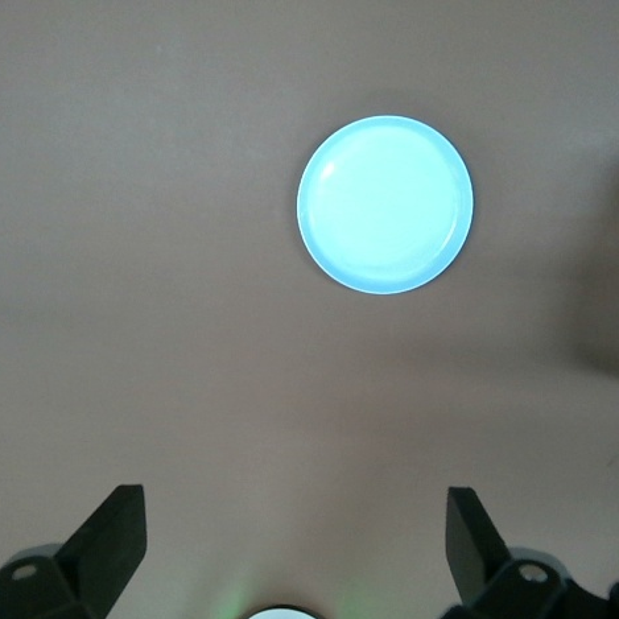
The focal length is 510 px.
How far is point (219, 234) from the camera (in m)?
0.58
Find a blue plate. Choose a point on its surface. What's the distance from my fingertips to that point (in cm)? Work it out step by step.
Where the fingertips would meet: at (295, 515), depth ~ 16.4 cm
Blue plate: at (386, 188), depth ~ 54.9 cm
Forward = object depth - fingertip depth = 54.9 - 16.4 = 38.5 cm
Right of the fingertips ~ 7.3 cm
Down from the fingertips ~ -20.7 cm
Distance = sqrt(forward**2 + right**2 + down**2) = sqrt(38.5**2 + 7.3**2 + (-20.7)**2) = 44.3 cm
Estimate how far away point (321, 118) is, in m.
0.54
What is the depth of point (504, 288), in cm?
57.4
